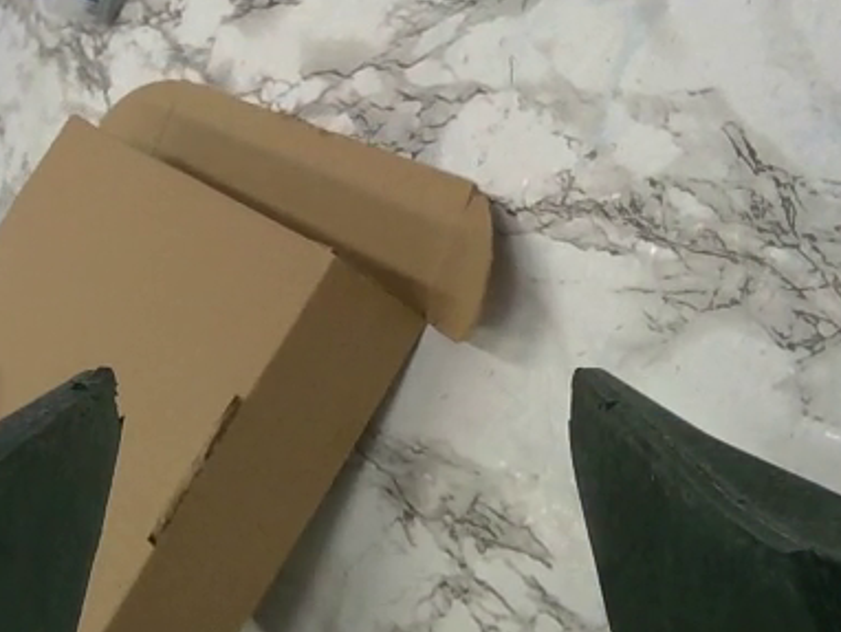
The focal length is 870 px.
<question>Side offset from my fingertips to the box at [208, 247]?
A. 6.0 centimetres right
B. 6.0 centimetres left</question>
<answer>B.</answer>
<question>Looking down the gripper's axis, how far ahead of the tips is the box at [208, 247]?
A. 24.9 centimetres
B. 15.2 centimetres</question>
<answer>B.</answer>
